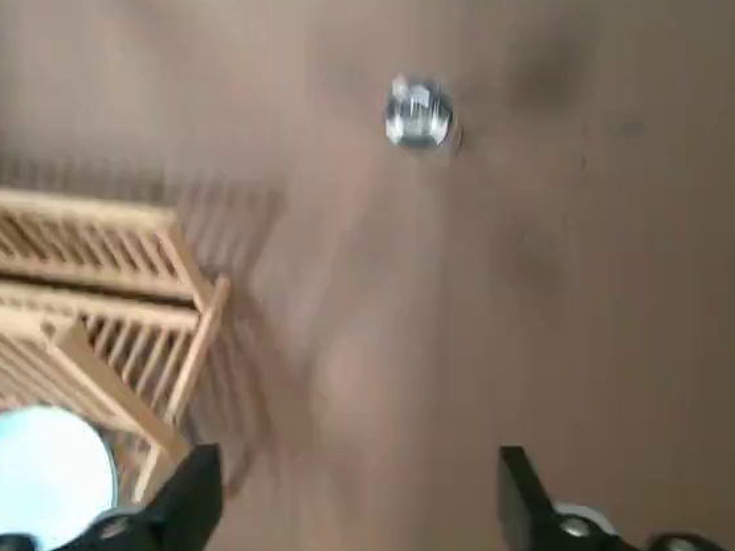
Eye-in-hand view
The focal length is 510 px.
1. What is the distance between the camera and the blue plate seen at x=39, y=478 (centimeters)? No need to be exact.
Maybe 50cm.
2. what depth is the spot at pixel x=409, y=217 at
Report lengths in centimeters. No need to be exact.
Roughly 56cm from the viewpoint.
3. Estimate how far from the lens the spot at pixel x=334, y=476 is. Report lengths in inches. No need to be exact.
I'd say 25in.
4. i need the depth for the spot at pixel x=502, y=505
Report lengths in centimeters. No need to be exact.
The spot at pixel x=502, y=505 sits about 13cm away.
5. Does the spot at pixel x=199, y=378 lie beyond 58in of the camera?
No
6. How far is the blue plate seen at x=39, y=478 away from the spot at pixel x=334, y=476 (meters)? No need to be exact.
It's about 0.31m.
